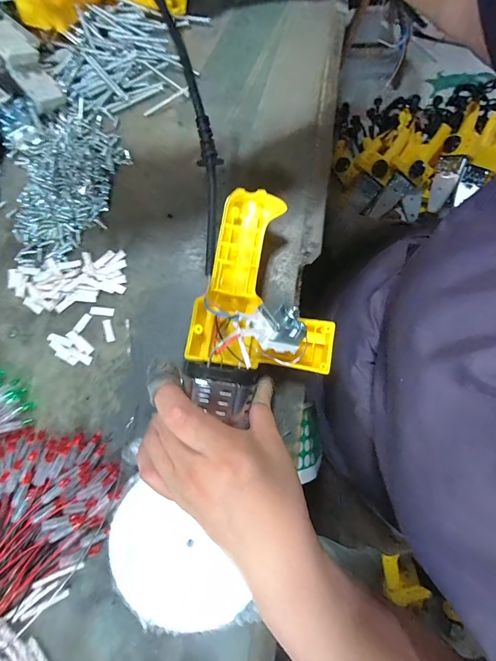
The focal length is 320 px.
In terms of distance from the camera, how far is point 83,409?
28.3 cm

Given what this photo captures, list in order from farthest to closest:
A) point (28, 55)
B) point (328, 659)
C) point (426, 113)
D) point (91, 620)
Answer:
1. point (426, 113)
2. point (28, 55)
3. point (91, 620)
4. point (328, 659)

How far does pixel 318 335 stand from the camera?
276mm

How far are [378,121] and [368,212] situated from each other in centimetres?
46.9

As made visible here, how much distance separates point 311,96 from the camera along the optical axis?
330mm

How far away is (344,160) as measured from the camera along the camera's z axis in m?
1.000

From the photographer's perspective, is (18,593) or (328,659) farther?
(18,593)

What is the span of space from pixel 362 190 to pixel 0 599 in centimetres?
114.8

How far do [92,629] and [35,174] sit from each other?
0.400 m

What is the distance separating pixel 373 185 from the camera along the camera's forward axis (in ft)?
3.239

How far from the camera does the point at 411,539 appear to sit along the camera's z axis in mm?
227

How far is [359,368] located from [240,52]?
364mm

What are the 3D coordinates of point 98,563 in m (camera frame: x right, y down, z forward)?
(-0.119, 0.184, 0.262)

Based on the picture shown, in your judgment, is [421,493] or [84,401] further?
[84,401]

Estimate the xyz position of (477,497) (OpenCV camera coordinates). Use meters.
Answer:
(0.133, 0.096, 0.185)

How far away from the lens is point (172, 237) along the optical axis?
12.07 inches

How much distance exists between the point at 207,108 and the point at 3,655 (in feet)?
1.651

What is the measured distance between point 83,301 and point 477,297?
1.010 ft

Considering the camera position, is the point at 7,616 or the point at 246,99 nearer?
the point at 7,616

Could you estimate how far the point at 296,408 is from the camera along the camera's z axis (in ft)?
0.925

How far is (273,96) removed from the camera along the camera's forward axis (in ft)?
1.071

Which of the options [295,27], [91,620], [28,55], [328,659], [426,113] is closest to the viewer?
[328,659]

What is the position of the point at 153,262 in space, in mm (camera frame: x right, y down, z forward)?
(-91, -68, 303)
